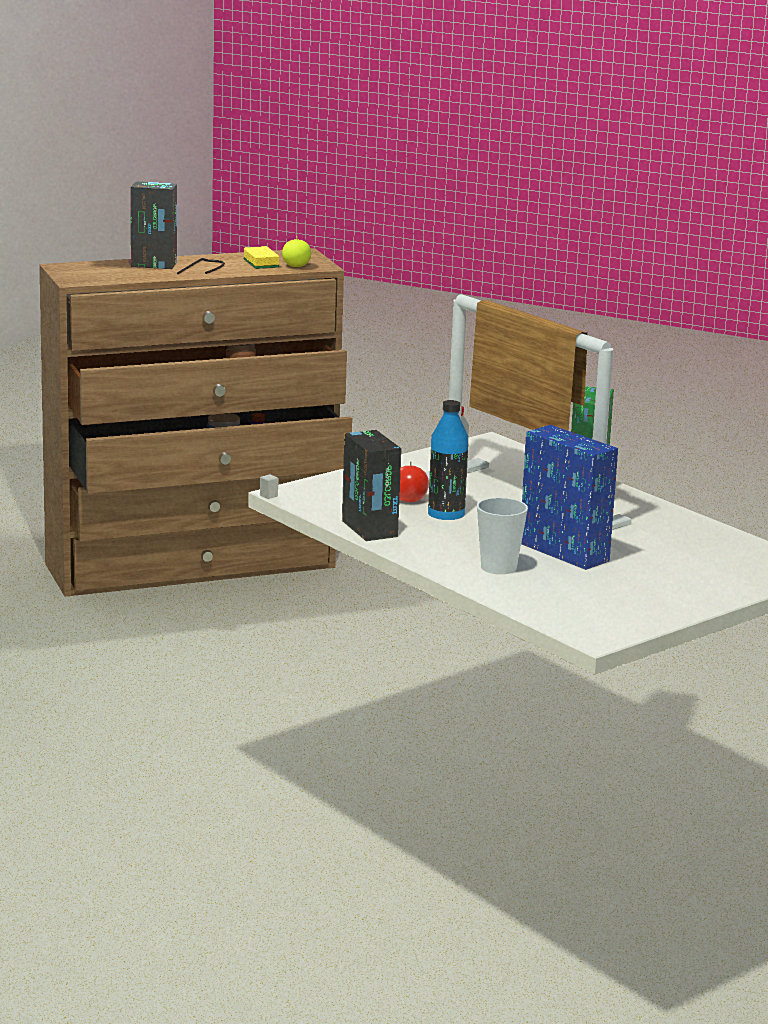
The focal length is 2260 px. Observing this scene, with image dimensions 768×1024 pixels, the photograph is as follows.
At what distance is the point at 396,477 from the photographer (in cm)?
379.2

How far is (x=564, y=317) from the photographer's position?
24.536ft

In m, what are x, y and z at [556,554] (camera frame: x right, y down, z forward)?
(0.287, 0.071, 3.765)

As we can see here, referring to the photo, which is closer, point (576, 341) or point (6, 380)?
point (576, 341)

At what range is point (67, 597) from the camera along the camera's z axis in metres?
5.151

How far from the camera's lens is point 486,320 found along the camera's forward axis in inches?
155.81

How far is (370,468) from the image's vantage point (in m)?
3.764

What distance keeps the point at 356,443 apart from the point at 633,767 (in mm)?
1055

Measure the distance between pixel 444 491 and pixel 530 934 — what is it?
2.532ft

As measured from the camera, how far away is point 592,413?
13.155ft

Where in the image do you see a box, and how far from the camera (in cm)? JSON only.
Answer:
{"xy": [569, 496], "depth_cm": 371.3}

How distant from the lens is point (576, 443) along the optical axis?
12.155 feet

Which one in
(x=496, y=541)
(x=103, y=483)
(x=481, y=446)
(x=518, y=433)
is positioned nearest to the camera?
(x=496, y=541)

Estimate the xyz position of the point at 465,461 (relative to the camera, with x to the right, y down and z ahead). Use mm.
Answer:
(140, -87, 3896)

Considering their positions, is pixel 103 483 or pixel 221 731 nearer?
pixel 221 731

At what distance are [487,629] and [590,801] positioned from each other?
2.675 ft

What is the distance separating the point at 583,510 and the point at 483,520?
0.169 meters

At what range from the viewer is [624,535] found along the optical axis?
3878mm
